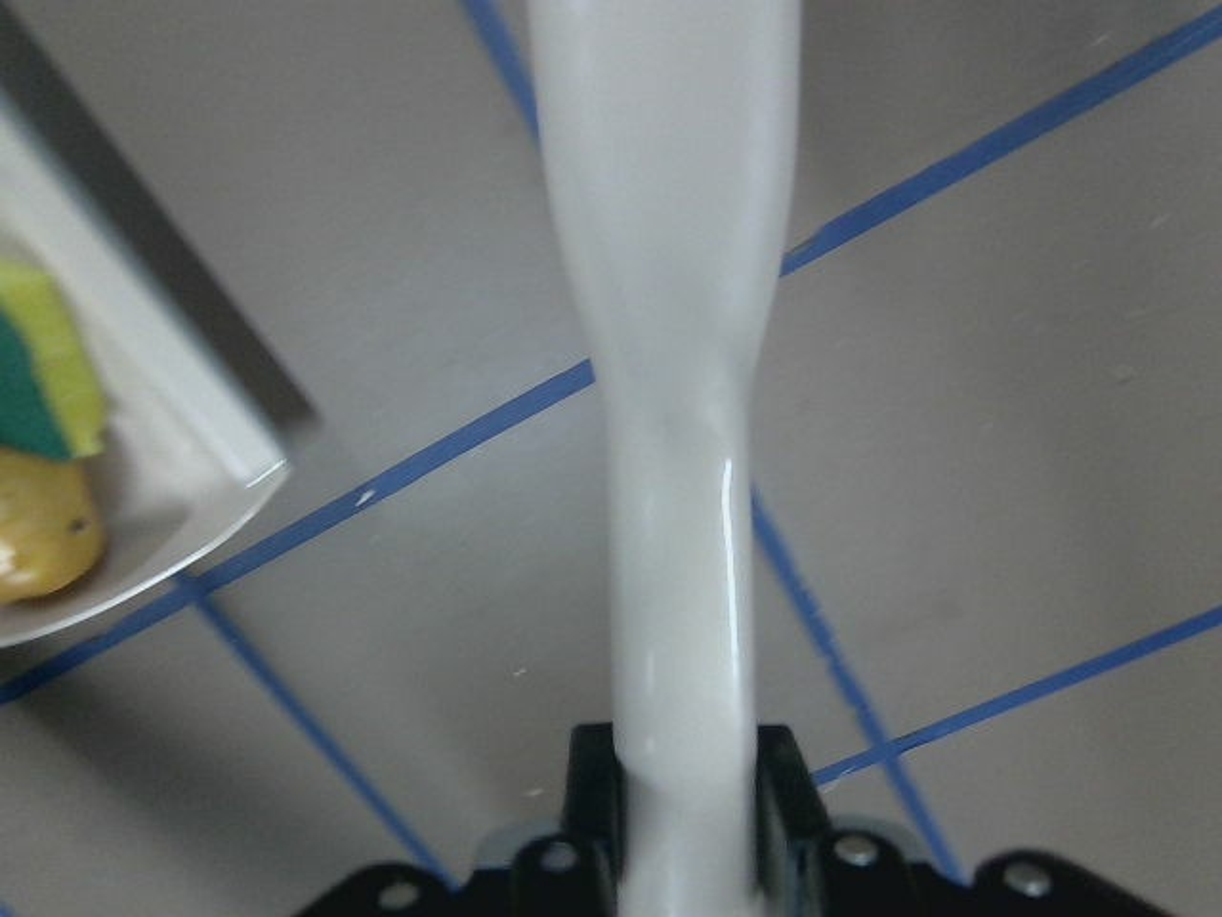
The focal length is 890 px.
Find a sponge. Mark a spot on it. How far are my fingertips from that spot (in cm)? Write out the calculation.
Where the fingertips would meet: at (681, 780), depth ≈ 16.0 cm
Sponge: at (52, 402), depth ≈ 34.2 cm
Forward = object depth - fingertip depth = 34.2 - 16.0 = 18.2 cm
Right of the fingertips ≈ -22.9 cm
Down from the fingertips ≈ -8.1 cm
Distance = sqrt(forward^2 + right^2 + down^2) = sqrt(18.2^2 + (-22.9)^2 + (-8.1)^2) = 30.4 cm
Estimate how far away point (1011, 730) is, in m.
0.427
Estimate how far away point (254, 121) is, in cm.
31.8
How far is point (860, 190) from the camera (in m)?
0.323
